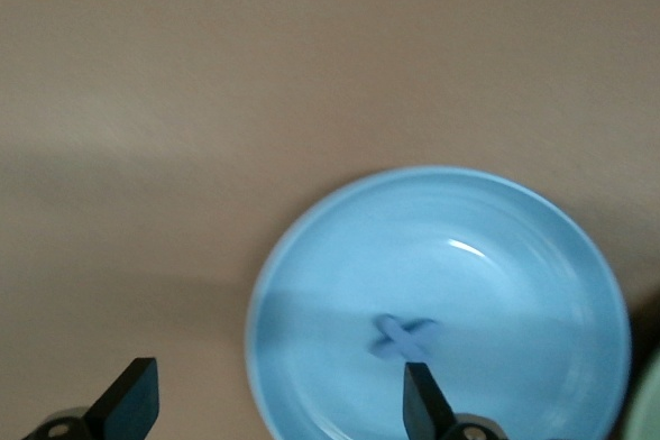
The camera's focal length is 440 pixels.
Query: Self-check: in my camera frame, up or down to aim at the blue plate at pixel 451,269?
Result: up
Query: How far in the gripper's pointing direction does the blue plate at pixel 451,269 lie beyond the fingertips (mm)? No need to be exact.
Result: 85
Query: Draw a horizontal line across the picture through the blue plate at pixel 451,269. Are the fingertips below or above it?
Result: below
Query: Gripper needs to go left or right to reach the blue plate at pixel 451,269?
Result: right
